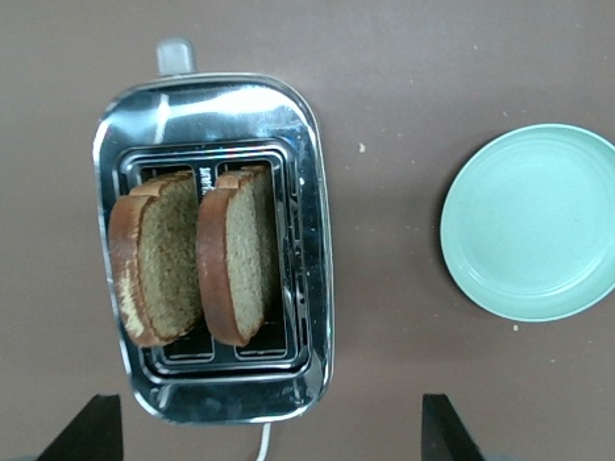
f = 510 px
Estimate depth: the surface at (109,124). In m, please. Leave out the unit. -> 0.33
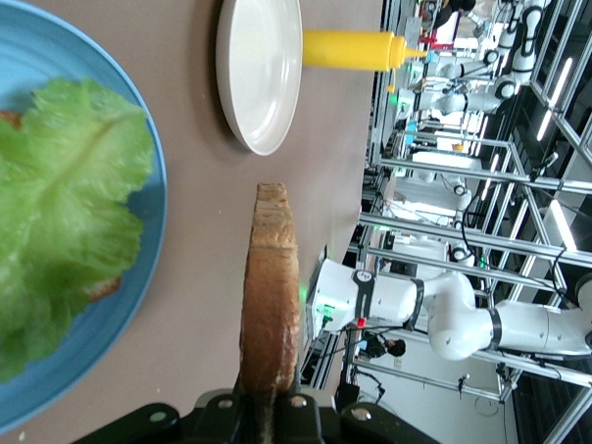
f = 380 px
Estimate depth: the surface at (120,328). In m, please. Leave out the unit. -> 0.25
